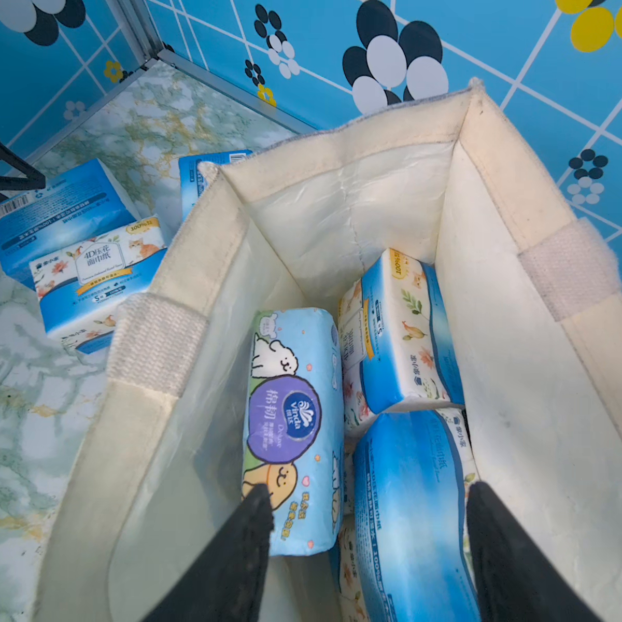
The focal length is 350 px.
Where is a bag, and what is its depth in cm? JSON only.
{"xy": [426, 180], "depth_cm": 21.6}
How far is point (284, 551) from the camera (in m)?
0.159
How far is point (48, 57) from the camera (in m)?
0.517
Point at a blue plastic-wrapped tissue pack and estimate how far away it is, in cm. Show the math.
Location: (295, 437)
Edges: (243, 430), (343, 432)
Size in the image = √((343 - 243)² + (432 - 430)²) = 100 px
Real size ≈ 5.2 cm
Depth = focal length · real size / size in the image = 350 · 5.2 / 100 = 18.2 cm
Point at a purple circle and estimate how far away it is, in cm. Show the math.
Location: (284, 405)
Edges: (248, 418), (320, 420)
Size in the image = √((320 - 248)² + (420 - 418)²) = 72 px
Real size ≈ 3.7 cm
Depth = focal length · real size / size in the image = 350 · 3.7 / 72 = 18.0 cm
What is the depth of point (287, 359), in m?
0.192
